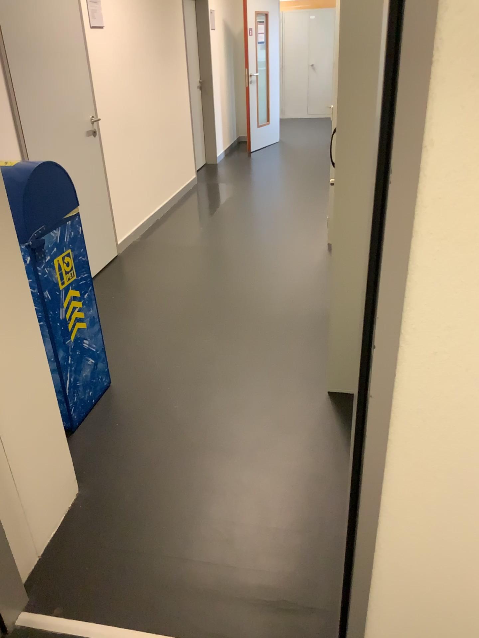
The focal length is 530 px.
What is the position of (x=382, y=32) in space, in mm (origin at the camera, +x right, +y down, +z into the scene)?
(223, -436, 824)

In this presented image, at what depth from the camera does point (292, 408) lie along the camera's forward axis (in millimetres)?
2334

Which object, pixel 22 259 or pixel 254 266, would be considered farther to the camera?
pixel 254 266

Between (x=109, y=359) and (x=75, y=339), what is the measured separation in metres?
0.56

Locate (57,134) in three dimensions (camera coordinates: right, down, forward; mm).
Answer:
(-1093, -1072, 3195)

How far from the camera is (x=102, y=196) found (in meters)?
3.77

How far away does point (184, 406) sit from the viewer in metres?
2.40

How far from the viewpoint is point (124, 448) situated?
7.08ft

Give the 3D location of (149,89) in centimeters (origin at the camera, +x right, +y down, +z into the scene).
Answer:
(-78, -195, 463)

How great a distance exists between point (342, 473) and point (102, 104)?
320cm

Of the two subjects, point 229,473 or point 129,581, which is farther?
point 229,473

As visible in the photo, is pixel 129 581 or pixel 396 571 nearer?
pixel 396 571

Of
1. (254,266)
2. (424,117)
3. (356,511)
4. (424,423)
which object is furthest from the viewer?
(254,266)

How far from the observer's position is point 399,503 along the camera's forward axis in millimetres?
946

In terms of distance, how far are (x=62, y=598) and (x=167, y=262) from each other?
8.88ft

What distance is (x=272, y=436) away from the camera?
219cm

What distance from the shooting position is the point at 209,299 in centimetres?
338

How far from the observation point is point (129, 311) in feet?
10.7

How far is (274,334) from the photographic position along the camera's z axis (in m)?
2.93

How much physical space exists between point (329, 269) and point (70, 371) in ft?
4.28

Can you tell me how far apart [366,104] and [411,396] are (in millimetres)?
1177

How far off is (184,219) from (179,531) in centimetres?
353

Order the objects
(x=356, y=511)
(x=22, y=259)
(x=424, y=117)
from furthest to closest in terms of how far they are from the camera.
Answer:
(x=22, y=259) > (x=356, y=511) > (x=424, y=117)
